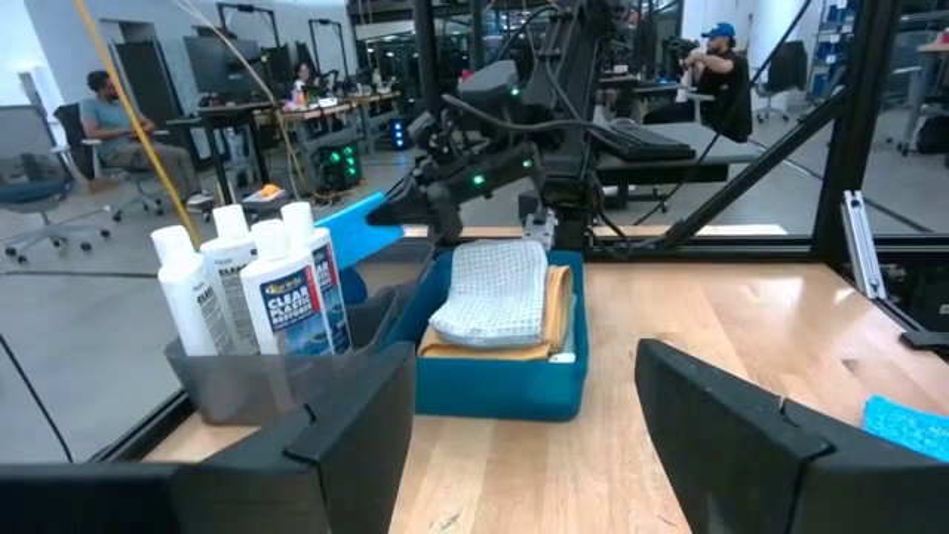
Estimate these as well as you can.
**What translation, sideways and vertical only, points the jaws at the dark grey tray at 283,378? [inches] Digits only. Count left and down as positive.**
+7.1, +6.9

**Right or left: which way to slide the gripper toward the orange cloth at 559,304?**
right

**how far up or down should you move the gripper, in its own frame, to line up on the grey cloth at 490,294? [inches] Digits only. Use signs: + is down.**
+5.7

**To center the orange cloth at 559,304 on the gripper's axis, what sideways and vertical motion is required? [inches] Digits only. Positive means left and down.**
-3.0, +6.1

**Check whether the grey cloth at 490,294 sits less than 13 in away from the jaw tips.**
nope

